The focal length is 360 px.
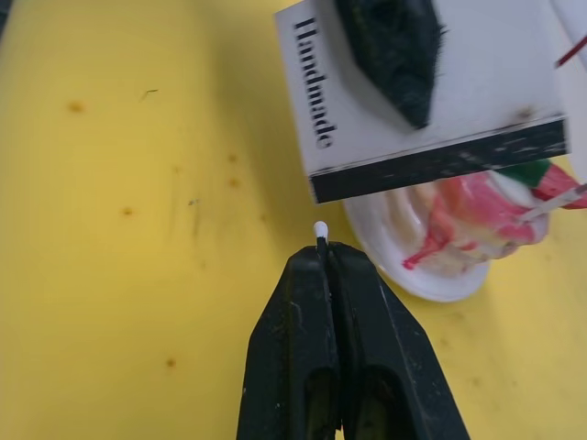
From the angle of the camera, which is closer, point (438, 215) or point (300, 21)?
point (300, 21)

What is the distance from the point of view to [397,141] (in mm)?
123

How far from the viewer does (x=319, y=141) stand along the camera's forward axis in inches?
5.28

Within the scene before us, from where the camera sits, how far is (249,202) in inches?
7.20

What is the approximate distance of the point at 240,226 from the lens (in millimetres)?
175

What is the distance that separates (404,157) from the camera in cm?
12.3

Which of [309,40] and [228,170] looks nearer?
[309,40]

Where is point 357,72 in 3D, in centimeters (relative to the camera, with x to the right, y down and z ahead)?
(2.1, -5.3, 12.5)

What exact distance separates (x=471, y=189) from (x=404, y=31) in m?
0.088

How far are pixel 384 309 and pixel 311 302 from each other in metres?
0.014

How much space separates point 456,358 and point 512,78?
165 mm

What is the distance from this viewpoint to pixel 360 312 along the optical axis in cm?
6.7

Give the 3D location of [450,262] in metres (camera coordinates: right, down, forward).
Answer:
(0.085, 0.022, 0.195)

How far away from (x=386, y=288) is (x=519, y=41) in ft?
0.304

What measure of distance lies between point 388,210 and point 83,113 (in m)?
0.162

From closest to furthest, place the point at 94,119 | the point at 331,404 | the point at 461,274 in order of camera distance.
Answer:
1. the point at 331,404
2. the point at 94,119
3. the point at 461,274

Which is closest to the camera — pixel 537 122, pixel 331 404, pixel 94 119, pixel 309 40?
pixel 331 404

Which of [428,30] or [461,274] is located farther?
[461,274]

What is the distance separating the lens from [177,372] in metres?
0.140

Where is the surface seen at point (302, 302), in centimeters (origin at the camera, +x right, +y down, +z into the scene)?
(0.1, 1.5, 6.8)

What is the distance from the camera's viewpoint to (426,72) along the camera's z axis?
0.112 m

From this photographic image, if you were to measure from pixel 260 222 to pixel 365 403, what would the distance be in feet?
0.417

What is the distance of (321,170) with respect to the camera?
0.442 ft
